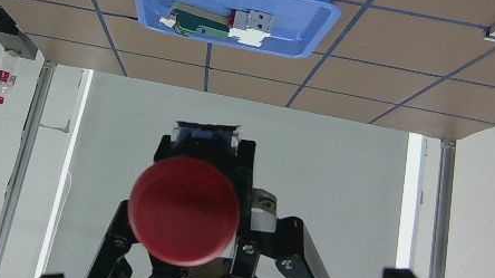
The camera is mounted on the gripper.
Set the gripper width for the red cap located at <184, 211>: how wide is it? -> About 4.0 centimetres.
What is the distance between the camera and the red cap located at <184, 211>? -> About 18.9 centimetres.
